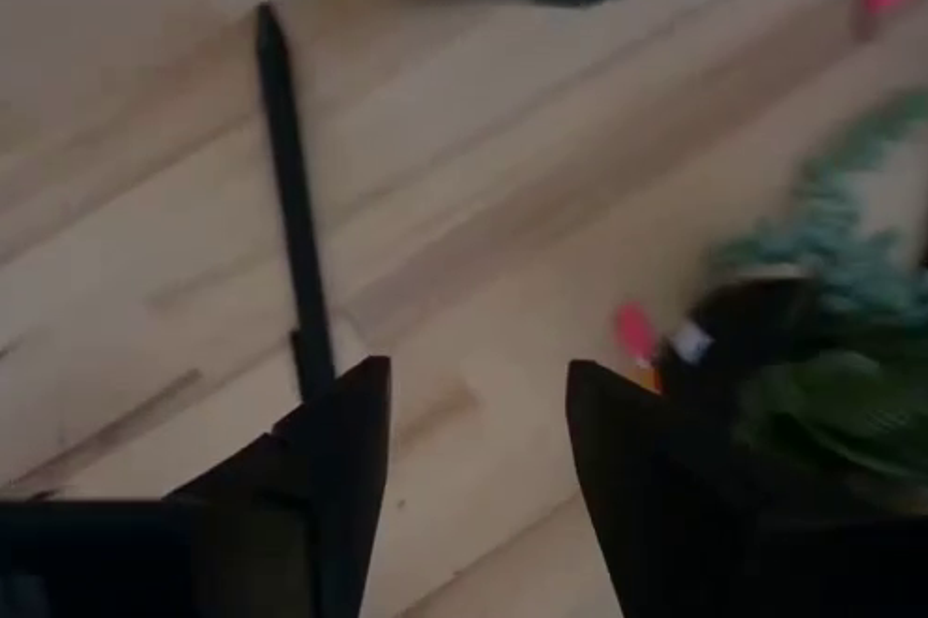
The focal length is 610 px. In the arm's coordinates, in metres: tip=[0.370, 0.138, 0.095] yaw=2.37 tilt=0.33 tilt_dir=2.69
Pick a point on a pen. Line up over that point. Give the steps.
Pen: at (290, 227)
Where the gripper would land: (367, 270)
Error right in the image ≈ -0.025 m
Error up in the image ≈ 0.017 m
Image right, in the arm's axes = (cos(yaw), sin(yaw)) = (cos(2.37), sin(2.37)) = (-0.717, 0.697)
Image up, in the arm's axes = (-sin(yaw), cos(yaw)) = (-0.697, -0.717)
Move = error right · image right + error up · image up = -0.025 · (-0.717, 0.697) + 0.017 · (-0.697, -0.717) = (0.006, -0.030) m
Goal = tip + move = (0.370, 0.138) + (0.006, -0.030) = (0.376, 0.108) m
Length of the move = √(0.006² + (-0.030)²) = 0.031 m
Already lined up (within 0.02 m)? 0.031 ≥ 0.02, so no
